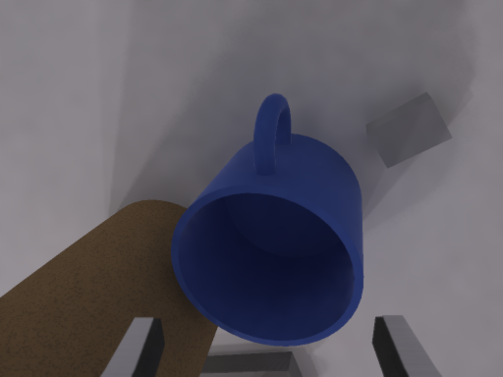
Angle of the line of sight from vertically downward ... 30°
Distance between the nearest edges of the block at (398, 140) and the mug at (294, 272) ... 20 millimetres
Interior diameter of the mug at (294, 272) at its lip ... 88 millimetres
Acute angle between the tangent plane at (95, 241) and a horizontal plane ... 87°
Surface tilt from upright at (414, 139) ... 90°
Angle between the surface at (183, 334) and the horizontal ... 88°
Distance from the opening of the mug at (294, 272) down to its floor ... 76 millimetres
